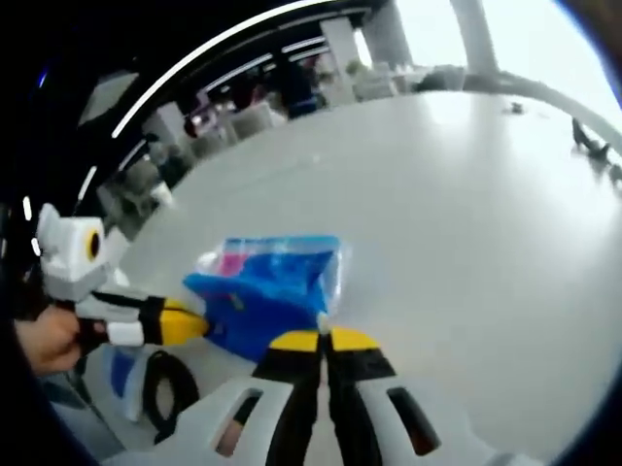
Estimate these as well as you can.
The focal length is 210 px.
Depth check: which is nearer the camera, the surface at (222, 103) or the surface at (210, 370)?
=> surface at (210, 370)
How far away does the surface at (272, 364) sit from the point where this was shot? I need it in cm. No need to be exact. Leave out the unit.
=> 7
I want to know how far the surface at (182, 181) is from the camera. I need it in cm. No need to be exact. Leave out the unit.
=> 85
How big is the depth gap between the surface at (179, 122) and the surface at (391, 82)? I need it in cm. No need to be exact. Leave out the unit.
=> 78
